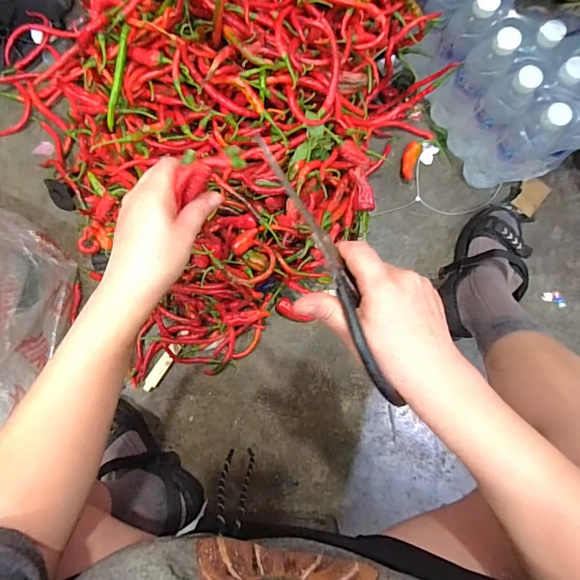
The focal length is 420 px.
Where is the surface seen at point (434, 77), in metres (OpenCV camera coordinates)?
(0.231, -0.342, 0.650)

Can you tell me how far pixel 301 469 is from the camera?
0.714m

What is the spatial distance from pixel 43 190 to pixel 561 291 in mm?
936

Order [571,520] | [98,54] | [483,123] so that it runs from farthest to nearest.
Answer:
[483,123], [98,54], [571,520]

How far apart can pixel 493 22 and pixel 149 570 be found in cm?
71.4

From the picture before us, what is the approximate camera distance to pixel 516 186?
744mm

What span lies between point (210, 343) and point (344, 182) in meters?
0.347

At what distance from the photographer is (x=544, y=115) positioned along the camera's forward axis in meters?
0.550

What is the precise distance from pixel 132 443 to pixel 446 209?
0.652 m

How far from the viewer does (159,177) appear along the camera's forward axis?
32.2 centimetres

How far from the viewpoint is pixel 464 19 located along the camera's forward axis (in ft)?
1.935

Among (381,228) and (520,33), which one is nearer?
(520,33)

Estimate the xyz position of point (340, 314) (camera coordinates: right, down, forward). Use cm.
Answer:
(3.4, 1.5, 28.6)

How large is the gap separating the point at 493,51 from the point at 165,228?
53.5 centimetres

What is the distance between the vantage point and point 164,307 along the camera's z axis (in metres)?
0.691

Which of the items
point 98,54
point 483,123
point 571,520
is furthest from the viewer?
point 483,123

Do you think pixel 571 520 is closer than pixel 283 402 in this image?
Yes

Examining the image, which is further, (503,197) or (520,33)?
(503,197)

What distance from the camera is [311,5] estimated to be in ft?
1.749

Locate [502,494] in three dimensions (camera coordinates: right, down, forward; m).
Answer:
(0.137, 0.130, 0.283)

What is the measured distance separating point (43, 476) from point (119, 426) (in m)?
0.396

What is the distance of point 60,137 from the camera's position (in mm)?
718

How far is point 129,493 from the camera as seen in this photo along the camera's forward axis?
563 millimetres
